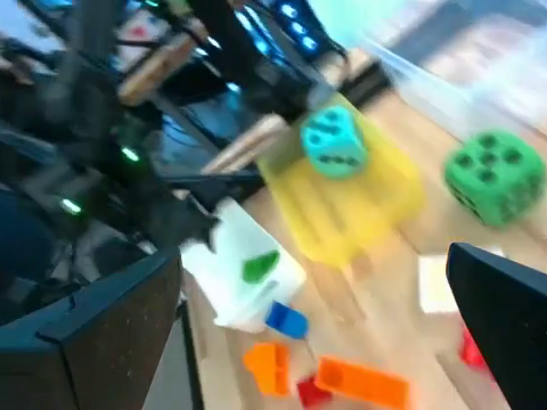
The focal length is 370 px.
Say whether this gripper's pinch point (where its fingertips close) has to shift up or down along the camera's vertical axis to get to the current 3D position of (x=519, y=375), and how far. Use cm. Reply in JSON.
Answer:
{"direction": "down", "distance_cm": 2.0}

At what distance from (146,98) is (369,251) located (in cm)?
137.5

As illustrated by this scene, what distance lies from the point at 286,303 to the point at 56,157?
0.348 meters

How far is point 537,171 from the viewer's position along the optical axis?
36.9 centimetres

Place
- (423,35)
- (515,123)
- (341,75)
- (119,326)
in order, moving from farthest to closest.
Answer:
(341,75)
(423,35)
(515,123)
(119,326)

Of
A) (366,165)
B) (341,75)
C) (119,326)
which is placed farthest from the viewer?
(341,75)

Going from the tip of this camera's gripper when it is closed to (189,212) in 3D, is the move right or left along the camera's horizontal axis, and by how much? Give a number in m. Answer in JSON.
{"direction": "left", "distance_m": 0.110}

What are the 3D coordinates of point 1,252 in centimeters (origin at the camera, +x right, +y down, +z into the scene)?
(-197.9, 34.6, 277.0)

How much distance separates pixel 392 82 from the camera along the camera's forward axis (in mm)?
593

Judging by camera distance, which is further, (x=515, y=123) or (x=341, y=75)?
(x=341, y=75)

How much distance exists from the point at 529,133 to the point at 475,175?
0.145 meters

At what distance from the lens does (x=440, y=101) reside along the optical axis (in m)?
0.433

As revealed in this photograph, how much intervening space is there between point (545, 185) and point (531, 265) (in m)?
0.089

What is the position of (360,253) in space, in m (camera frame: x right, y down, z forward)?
(0.122, 0.068, 0.517)

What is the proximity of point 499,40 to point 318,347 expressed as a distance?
54.2 cm

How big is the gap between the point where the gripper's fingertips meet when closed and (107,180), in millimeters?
352

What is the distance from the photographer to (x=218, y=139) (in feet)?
6.172

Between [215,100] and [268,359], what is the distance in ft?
6.714

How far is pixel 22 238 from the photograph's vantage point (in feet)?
9.690

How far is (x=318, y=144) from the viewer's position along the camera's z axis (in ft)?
1.836

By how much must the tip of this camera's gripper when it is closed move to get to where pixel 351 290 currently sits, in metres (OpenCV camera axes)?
(0.090, 0.098, 0.388)

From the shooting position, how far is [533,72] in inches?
15.19

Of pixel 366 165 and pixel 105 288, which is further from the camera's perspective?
pixel 366 165

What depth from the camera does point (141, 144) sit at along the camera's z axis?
0.424m

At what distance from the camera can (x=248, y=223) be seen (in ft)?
2.115

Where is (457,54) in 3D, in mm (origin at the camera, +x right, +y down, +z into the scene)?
(307, -251, 601)

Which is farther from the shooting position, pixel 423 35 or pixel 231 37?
pixel 423 35
